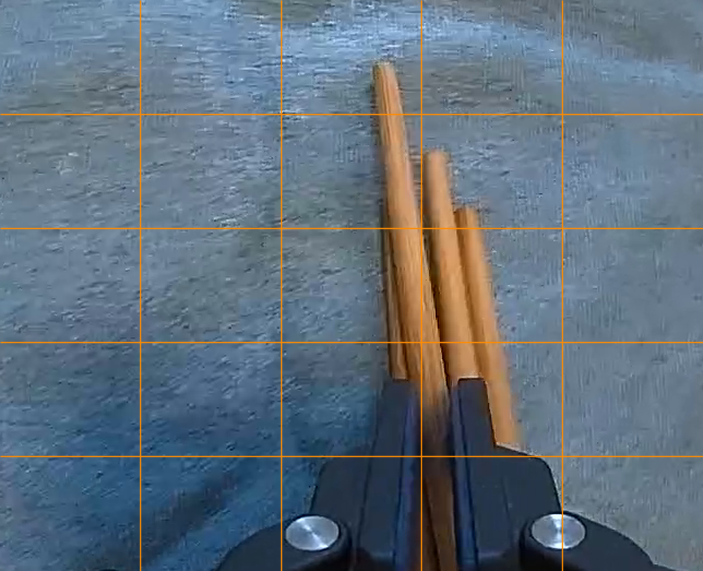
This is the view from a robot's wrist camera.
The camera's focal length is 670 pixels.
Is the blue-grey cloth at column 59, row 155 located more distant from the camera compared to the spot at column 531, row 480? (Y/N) Y
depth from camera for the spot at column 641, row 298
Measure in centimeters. 15.6 centimetres
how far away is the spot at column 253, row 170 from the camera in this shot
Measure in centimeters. 13.8 centimetres
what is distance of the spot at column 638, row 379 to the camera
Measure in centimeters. 15.3 centimetres
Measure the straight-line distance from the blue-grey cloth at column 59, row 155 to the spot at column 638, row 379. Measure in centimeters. 14.2 centimetres
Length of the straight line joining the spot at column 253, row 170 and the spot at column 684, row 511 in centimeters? 13.5 centimetres
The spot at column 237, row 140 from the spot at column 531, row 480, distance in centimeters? 9.0 centimetres
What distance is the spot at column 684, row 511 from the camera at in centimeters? 15.1 centimetres
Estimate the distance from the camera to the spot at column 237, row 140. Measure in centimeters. 13.8 centimetres
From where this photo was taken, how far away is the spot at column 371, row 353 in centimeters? 13.9 centimetres
